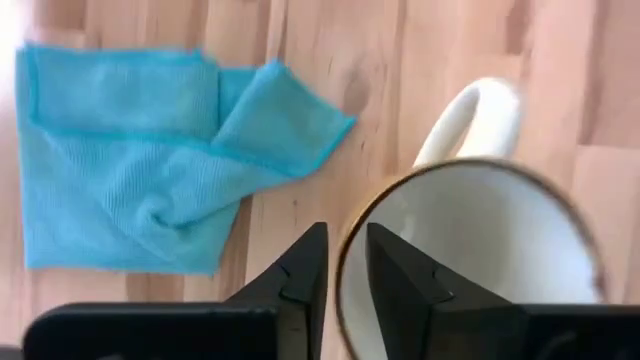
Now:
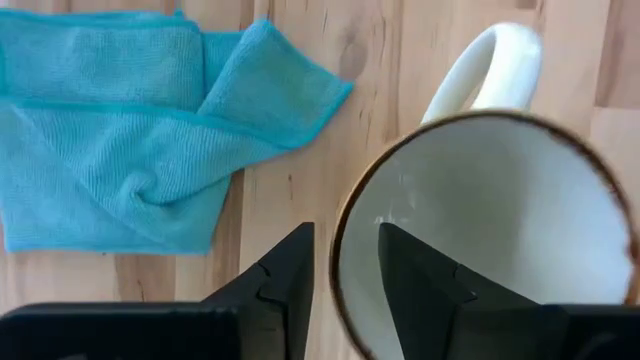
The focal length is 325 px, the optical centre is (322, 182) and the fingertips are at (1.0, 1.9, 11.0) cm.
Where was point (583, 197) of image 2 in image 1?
[554, 235]
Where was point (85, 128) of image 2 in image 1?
[107, 154]
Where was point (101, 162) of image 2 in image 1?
[121, 185]
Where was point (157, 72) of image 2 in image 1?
[176, 104]
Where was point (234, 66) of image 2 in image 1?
[247, 101]
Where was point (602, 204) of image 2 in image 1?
[570, 241]
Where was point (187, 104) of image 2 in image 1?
[202, 134]
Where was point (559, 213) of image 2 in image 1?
[538, 249]
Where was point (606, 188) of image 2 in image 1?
[573, 227]
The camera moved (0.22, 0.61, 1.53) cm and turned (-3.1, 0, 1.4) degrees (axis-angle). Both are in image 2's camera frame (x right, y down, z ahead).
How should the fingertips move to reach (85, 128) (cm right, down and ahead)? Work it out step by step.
Match in image 1: (107, 154)
Lens distortion: small
Without the rotation = (107, 154) rotated by (3.1, 0, -1.4) degrees = (105, 141)
Disparity in x = 105 − 85 = 20 px
Pixels from centre = 105 − 322 = -217 px
Depth = (focal length × move right − pixels from centre × move ahead) / disparity = (325 × 0.22 − (-217) × 1.53) / 20 = (71.5 − (-332.01)) / 20 = 403.51 / 20 = 20.2 cm
Right of the camera ≈ -14.9 cm
Down from the camera ≈ -3.4 cm
From the fingertips = (right, down, depth) − fingertips = (-14.9, -3.4, 20.2) − (1.0, 1.9, 11.0) = (-15.9, -5.3, 9.2) cm
Between the fingers? no
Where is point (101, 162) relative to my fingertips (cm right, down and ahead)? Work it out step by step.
Match in image 1: (121, 185)
Lens distortion: small
Without the rotation = (121, 185) rotated by (3.1, 0, -1.4) degrees = (121, 172)
Disparity in x = 121 − 101 = 20 px
Pixels from centre = 121 − 322 = -201 px
Depth = (focal length × move right − pixels from centre × move ahead) / disparity = (325 × 0.22 − (-201) × 1.53) / 20 = (71.5 − (-307.53)) / 20 = 379.03 / 20 = 19.0 cm
Right of the camera ≈ -13.1 cm
Down from the camera ≈ -1.2 cm
From the fingertips = (right, down, depth) − fingertips = (-13.1, -1.2, 19.0) − (1.0, 1.9, 11.0) = (-14.1, -3.1, 8.0) cm
Between the fingers? no
